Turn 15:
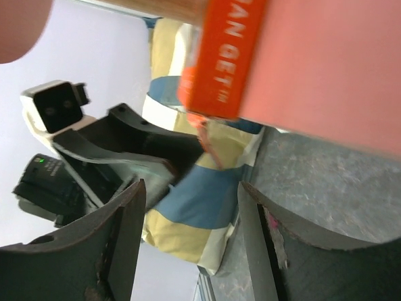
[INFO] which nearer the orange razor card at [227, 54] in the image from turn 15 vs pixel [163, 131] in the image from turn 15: orange razor card at [227, 54] in the image from turn 15
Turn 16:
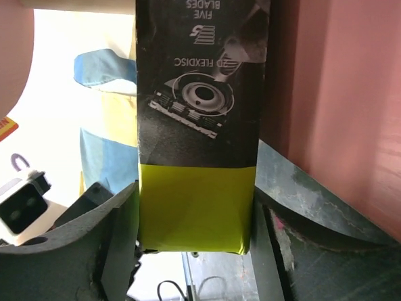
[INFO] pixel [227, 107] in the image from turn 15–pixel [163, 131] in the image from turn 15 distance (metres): 0.117
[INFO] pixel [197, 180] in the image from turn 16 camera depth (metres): 0.114
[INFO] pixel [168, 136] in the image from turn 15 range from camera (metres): 0.217
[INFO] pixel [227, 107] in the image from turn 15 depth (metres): 0.118
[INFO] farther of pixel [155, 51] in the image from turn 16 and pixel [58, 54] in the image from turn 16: pixel [58, 54] in the image from turn 16
